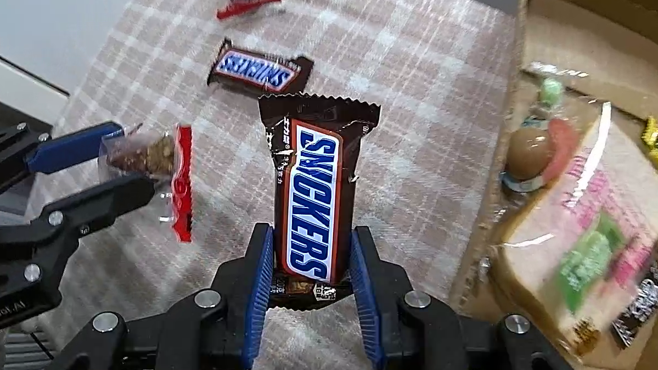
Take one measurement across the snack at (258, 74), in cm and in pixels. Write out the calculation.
True span ≈ 2.9 cm
Endpoints: (254, 95), (264, 53)
Span in the image = √((264 - 254)² + (95 - 53)²) = 43 px
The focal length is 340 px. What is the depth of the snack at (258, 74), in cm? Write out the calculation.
Distance = focal length · true span / span in the image = 340 · 2.9 / 43 = 22.9 cm
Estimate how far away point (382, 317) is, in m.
0.073
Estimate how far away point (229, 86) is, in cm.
24.8
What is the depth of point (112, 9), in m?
0.335
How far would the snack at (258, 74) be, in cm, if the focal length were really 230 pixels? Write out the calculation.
Distance = focal length · true span / span in the image = 230 · 2.9 / 43 = 15.5 cm
